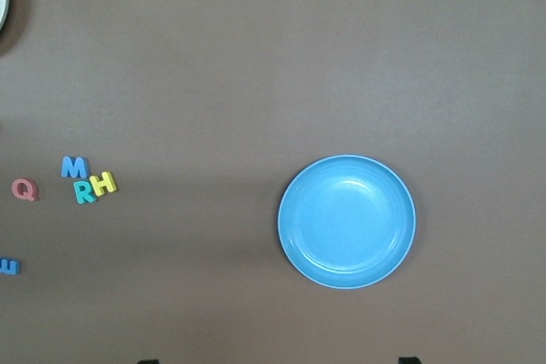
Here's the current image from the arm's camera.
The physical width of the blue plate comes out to 0.198 m.
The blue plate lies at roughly 0.592 m from the camera.
